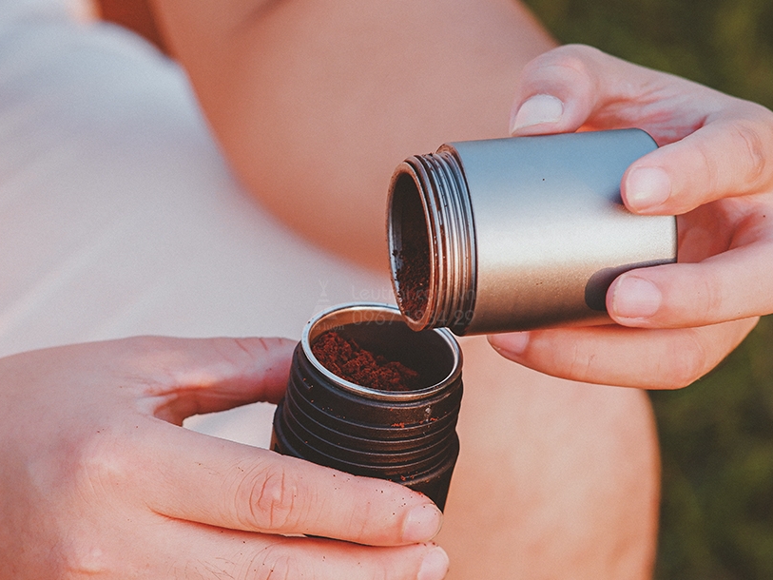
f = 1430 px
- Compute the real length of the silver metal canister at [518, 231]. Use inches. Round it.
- 3 in
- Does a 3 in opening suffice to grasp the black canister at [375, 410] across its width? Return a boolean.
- true
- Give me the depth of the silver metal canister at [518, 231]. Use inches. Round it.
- 13 in
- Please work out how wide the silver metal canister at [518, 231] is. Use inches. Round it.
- 2 in
